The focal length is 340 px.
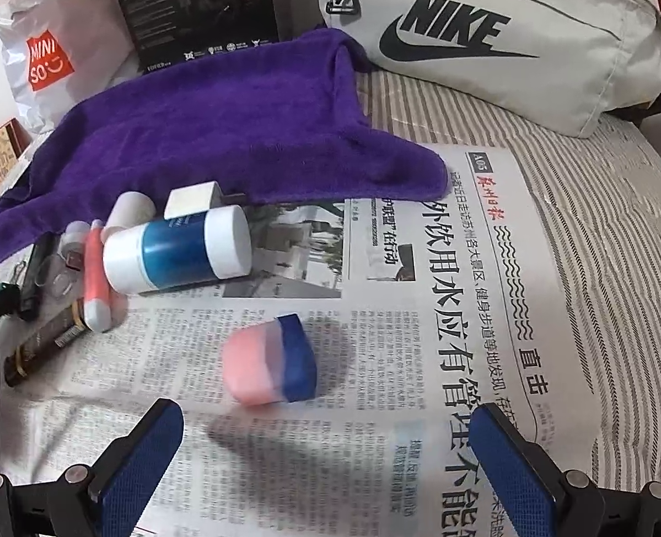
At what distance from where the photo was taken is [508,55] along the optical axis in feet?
0.714

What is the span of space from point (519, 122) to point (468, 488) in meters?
0.293

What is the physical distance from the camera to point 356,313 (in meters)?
0.154

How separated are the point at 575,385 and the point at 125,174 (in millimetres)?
277

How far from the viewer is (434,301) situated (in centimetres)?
15.4

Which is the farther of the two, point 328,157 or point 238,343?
point 328,157

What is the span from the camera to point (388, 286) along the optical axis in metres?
0.161

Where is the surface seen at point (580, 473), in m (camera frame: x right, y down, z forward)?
(0.065, 0.049, 0.057)

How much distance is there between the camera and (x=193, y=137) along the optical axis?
25.4cm

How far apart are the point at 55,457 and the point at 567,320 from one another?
10.89 inches

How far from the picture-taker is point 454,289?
156 mm

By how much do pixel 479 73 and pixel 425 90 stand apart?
0.185 ft

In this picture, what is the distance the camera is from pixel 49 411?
0.124m

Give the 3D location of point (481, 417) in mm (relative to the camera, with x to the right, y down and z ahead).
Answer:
(51, 49, 98)

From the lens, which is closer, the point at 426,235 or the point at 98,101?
the point at 426,235

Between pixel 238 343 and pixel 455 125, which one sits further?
pixel 455 125

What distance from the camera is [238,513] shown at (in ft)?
0.339
